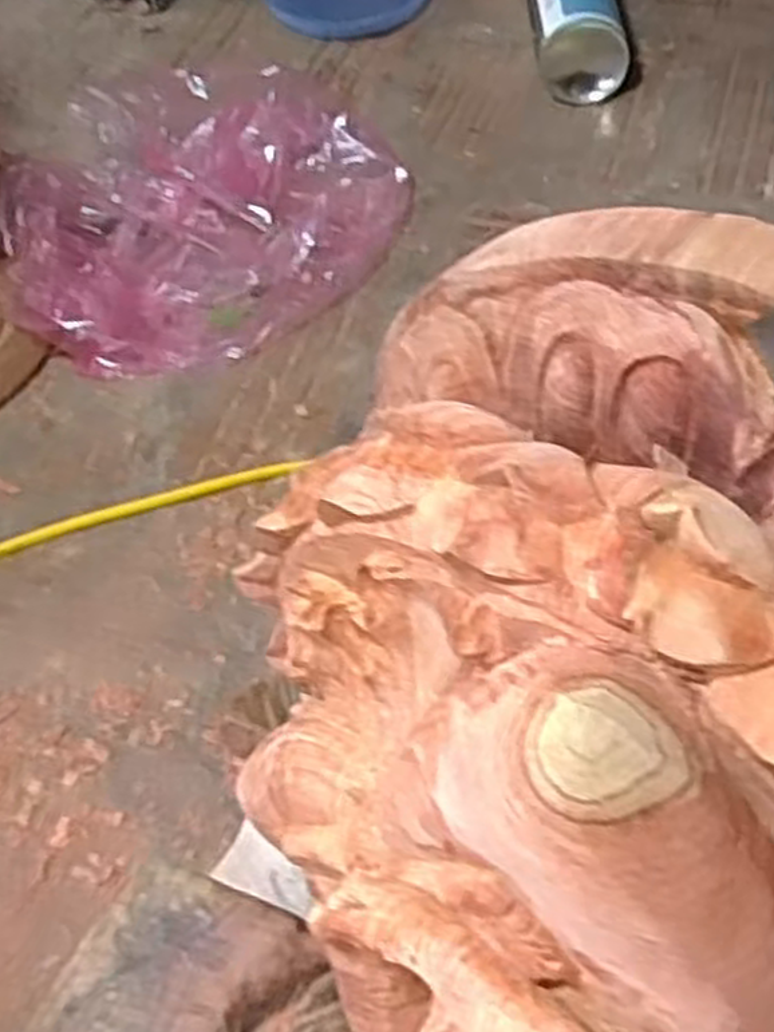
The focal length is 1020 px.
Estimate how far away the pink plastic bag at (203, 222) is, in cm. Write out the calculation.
Opposite edges: (0, 217), (408, 217)
True size ≈ 26.2 cm
Size in pixels = 408 - 0 = 408 px
Depth = focal length × true size / size in pixels = 1020 × 26.2 / 408 = 65.5 cm
